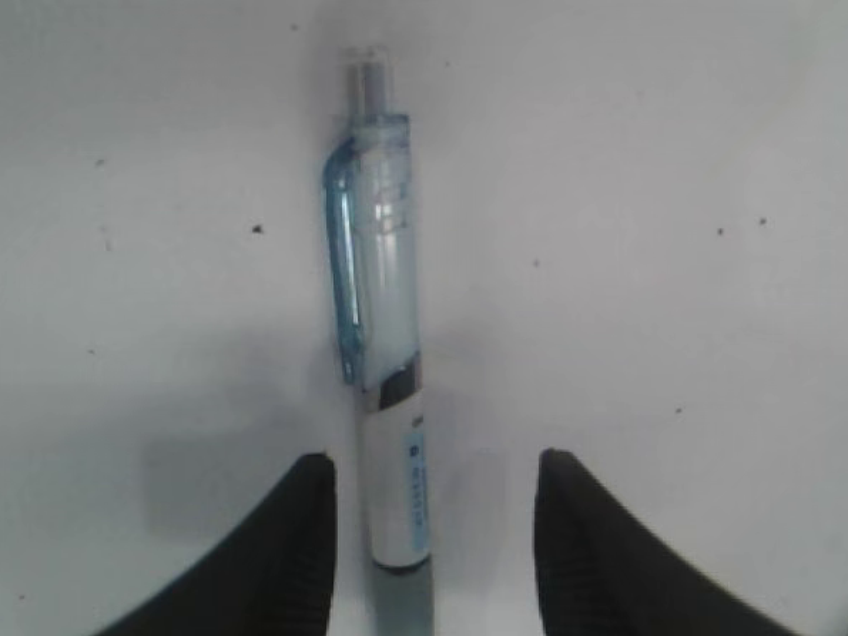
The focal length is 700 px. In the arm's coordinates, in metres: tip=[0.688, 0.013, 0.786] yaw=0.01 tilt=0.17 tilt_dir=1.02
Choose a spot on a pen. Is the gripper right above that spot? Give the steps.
Pen: at (368, 171)
Spot straight below the gripper: (430, 473)
Gap right in the image ≈ -0.011 m
Gap up in the image ≈ 0.056 m
Image right, in the arm's axes = (cos(yaw), sin(yaw)) = (cos(0.01), sin(0.01)) = (1.000, 0.010)
Image up, in the arm's axes = (-sin(yaw), cos(yaw)) = (-0.010, 1.000)
Move = gap right * image right + gap up * image up = -0.011 * (1.000, 0.010) + 0.056 * (-0.010, 1.000) = (-0.012, 0.056) m
Goal = tip + move = (0.688, 0.013) + (-0.012, 0.056) = (0.676, 0.069) m
Distance to move = sqrt((-0.012)^2 + 0.056^2) = 0.057 m
Lined up (within 0.02 m)? 0.057 >= 0.02, so no
